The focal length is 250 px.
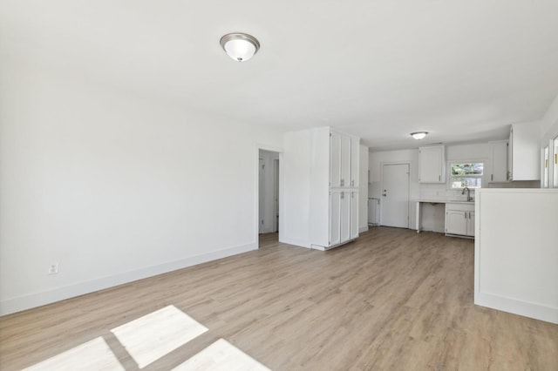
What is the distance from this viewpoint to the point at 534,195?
266cm

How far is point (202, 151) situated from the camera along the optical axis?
4184 millimetres

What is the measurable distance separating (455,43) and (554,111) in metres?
2.61

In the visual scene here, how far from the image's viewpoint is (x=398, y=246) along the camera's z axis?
5.48 meters

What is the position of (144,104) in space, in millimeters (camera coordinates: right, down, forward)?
(-1879, -1137, 3488)

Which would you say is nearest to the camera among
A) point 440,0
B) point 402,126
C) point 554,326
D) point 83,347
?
point 440,0

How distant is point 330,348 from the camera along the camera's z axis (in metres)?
2.04

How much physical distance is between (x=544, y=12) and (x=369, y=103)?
1.95m

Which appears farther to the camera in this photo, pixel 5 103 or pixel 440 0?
pixel 5 103

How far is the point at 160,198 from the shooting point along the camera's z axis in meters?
3.68

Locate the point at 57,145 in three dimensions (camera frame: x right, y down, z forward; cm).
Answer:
(-247, -45, 279)

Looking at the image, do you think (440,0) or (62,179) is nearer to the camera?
(440,0)

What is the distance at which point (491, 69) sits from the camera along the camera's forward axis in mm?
2510

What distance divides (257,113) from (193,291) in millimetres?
2858

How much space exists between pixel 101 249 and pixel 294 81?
3104 millimetres

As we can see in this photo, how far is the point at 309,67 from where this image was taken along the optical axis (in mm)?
2527

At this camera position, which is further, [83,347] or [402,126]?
[402,126]

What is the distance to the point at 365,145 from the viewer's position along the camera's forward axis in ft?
23.4

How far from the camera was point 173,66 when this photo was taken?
2.55 metres

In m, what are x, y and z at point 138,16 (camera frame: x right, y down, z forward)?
(-1.01, -1.21, 1.79)

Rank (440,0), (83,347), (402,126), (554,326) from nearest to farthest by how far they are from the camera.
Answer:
(440,0) < (83,347) < (554,326) < (402,126)

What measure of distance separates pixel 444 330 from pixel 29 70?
485cm

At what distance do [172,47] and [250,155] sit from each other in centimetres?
287
